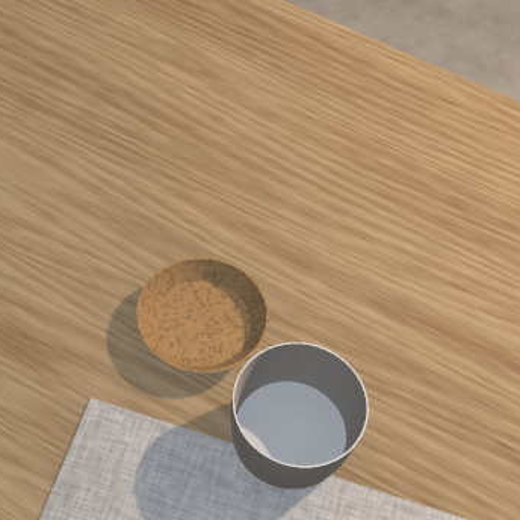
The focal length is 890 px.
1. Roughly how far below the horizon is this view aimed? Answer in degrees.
57 degrees
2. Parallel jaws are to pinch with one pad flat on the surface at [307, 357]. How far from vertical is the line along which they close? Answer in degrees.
88 degrees
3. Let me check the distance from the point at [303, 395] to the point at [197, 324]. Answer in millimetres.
86 mm
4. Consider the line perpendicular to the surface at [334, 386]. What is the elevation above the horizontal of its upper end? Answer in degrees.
5 degrees
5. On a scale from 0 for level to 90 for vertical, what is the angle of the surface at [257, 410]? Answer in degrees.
0 degrees
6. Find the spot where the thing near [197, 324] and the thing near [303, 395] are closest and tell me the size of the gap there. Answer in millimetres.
14 mm
